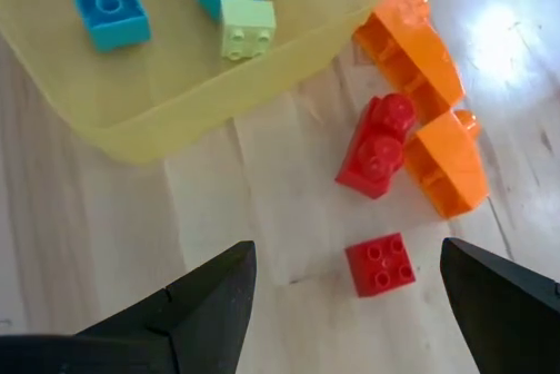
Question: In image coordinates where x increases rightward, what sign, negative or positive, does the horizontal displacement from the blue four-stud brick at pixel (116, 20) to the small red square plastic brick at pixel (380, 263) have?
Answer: positive

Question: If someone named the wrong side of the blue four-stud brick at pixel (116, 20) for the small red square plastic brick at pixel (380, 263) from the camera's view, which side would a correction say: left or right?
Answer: right

